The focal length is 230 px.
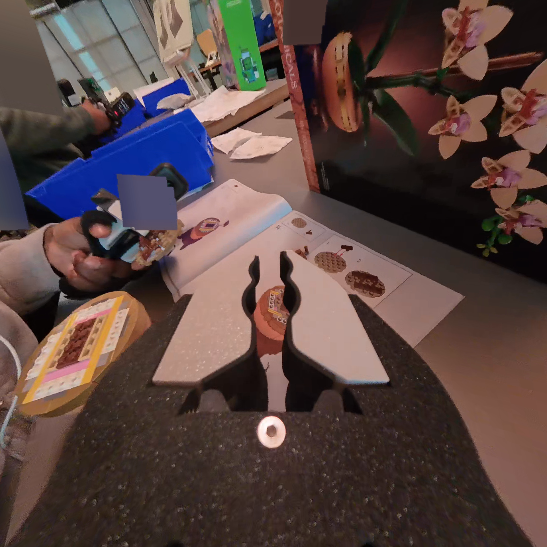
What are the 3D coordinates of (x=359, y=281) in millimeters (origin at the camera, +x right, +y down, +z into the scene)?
(72, 7, 191)

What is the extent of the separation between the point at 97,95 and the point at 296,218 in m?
0.942

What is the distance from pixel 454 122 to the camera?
13.5 cm

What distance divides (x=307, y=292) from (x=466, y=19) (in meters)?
0.149

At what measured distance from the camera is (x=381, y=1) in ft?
0.428

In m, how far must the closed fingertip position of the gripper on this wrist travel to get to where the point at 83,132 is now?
0.916

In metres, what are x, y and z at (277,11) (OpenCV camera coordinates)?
(0.003, -0.220, 0.192)

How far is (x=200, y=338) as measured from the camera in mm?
75

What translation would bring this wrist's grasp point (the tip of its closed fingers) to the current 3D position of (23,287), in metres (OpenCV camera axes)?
(-0.283, 0.026, 0.118)

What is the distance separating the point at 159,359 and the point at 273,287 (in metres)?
0.153

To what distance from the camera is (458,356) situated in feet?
0.444

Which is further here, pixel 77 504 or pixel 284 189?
pixel 284 189

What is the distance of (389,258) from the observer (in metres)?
0.198

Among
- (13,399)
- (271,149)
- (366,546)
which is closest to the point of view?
(366,546)

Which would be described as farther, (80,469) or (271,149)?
(271,149)

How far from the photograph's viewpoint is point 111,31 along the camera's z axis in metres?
4.974

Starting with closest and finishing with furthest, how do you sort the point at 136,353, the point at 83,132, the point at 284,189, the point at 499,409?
1. the point at 136,353
2. the point at 499,409
3. the point at 284,189
4. the point at 83,132

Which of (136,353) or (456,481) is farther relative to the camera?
(136,353)

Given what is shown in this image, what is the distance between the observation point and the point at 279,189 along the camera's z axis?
0.344 meters

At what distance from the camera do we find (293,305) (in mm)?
101

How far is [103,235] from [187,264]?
8.5 cm

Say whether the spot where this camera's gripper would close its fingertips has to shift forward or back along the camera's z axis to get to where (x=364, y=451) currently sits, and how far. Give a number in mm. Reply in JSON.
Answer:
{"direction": "back", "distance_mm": 97}

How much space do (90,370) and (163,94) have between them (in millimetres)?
1680

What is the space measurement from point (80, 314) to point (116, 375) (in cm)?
15.0

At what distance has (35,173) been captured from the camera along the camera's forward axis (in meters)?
0.722

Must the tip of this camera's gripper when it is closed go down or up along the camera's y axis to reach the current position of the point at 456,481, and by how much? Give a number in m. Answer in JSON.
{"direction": "down", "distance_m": 0.051}

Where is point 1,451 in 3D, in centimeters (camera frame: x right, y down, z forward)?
(-20.5, 13.4, 17.3)
